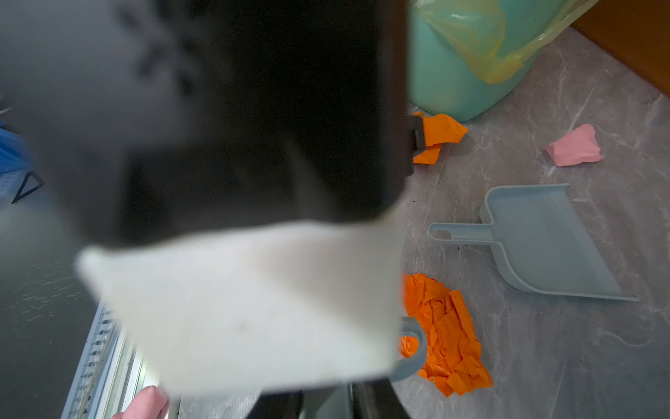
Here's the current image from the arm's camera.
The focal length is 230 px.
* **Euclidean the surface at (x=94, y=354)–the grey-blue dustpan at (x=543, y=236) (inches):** 22.2
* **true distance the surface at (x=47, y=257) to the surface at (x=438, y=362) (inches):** 23.2
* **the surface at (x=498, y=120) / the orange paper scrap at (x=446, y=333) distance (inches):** 12.5
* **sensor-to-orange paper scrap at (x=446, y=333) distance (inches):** 9.0
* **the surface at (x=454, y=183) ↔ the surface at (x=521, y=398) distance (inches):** 8.8
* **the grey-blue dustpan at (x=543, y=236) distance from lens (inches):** 10.8
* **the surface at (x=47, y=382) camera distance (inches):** 11.4
